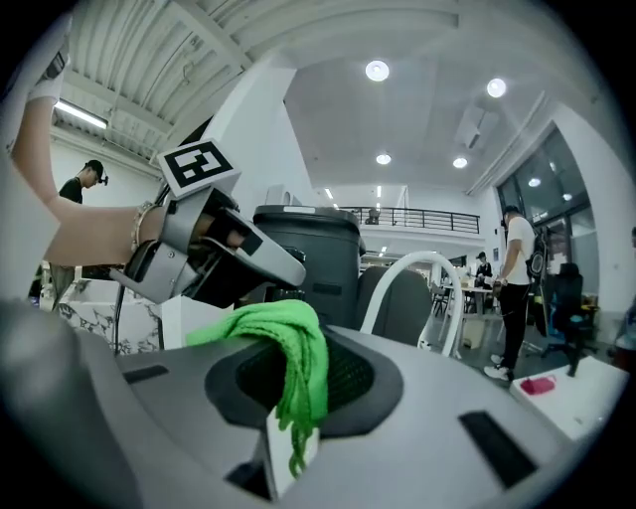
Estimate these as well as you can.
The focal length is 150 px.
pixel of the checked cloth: No checked cloth in view
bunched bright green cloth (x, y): (288,348)
